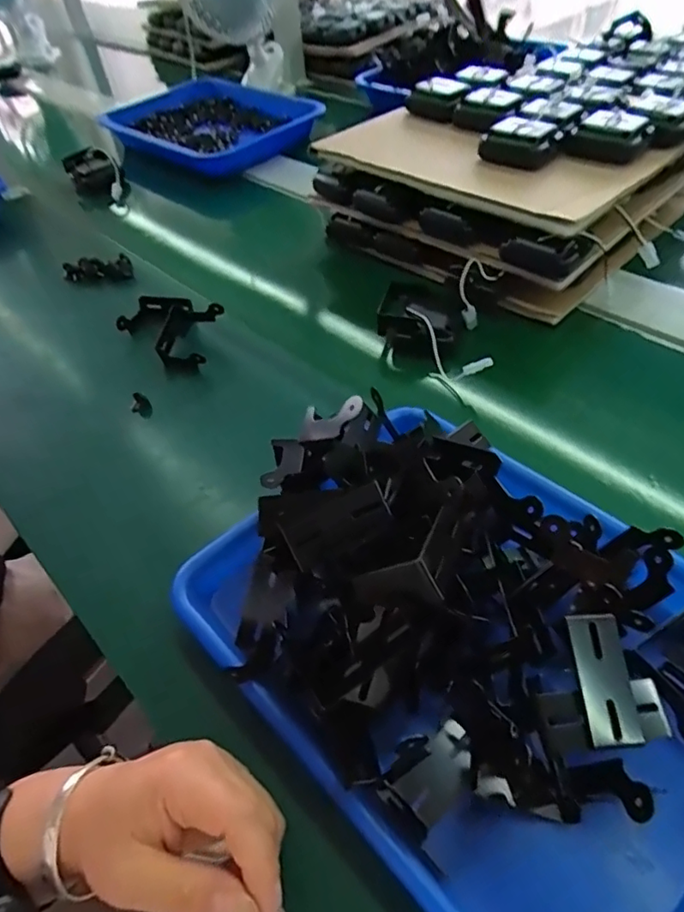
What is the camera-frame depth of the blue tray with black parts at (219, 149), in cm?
99.0
